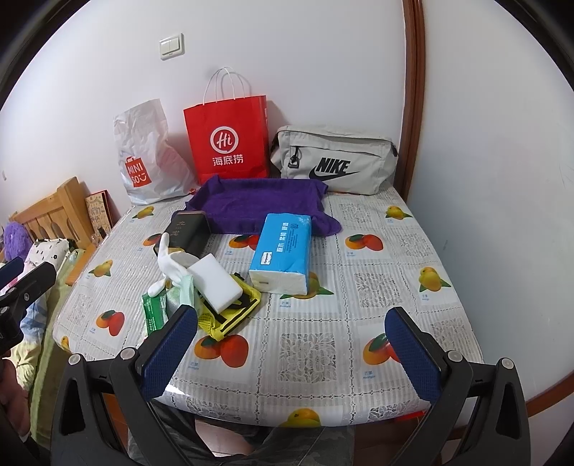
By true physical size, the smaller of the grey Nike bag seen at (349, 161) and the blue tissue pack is the blue tissue pack.
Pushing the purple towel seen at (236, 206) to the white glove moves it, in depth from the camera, closer
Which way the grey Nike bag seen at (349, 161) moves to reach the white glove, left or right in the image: left.
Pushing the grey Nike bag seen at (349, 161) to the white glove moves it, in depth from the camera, closer
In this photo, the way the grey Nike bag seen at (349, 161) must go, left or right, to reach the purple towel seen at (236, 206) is left.
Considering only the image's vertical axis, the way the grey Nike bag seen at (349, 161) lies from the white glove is up.
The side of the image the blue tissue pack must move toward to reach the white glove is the left.
